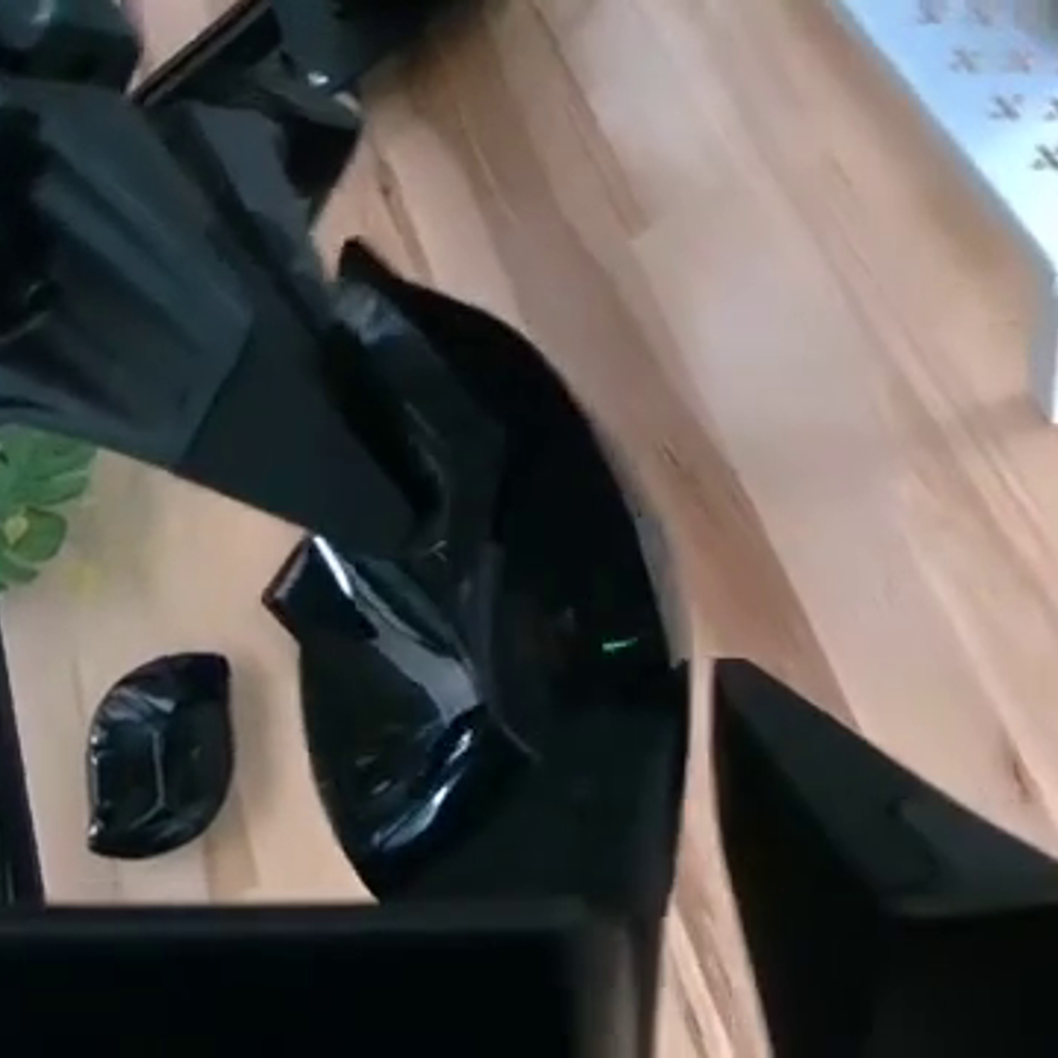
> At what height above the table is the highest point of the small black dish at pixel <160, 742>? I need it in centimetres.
2.8 centimetres.
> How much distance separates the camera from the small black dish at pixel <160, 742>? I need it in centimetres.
42.8 centimetres.
